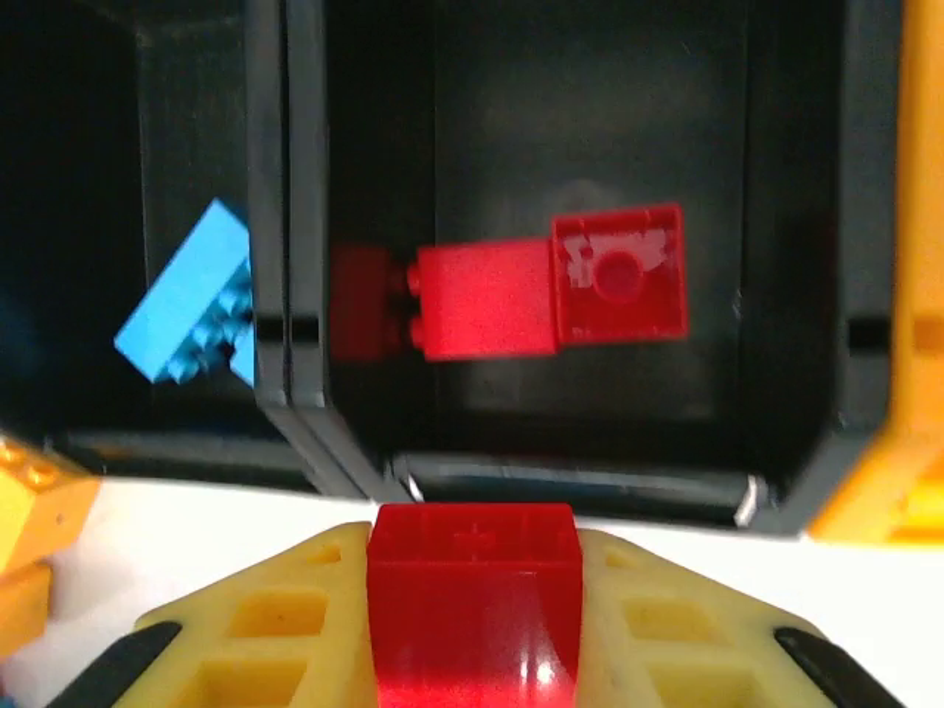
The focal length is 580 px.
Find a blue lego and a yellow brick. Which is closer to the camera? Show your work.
Blue lego: at (241, 365), depth ≈ 18.6 cm
Yellow brick: at (24, 589), depth ≈ 24.0 cm
Depths: 18.6 < 24.0
Closer to the camera: blue lego
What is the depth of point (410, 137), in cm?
17.5
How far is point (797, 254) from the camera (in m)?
0.126
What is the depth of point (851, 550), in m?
0.177
